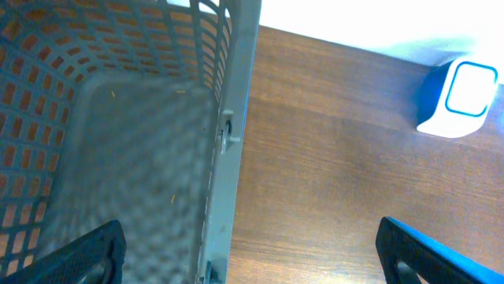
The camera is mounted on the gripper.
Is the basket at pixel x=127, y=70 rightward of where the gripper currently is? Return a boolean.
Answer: False
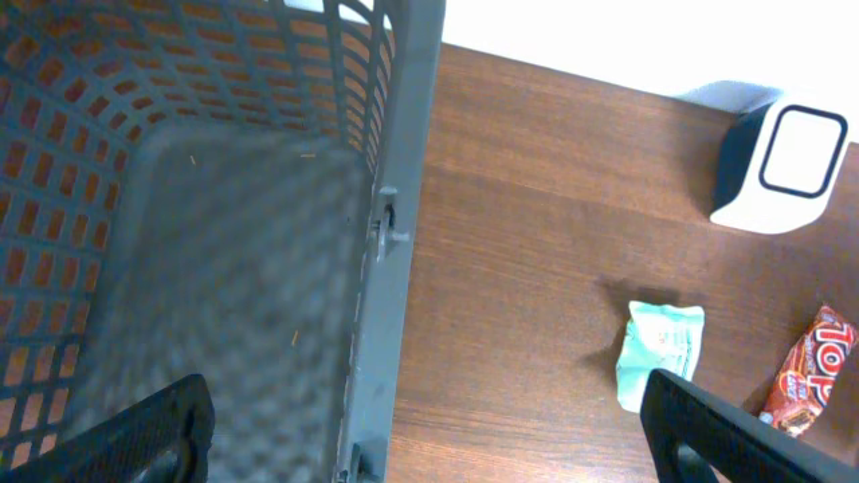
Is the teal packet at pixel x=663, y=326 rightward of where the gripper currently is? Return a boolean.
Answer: True
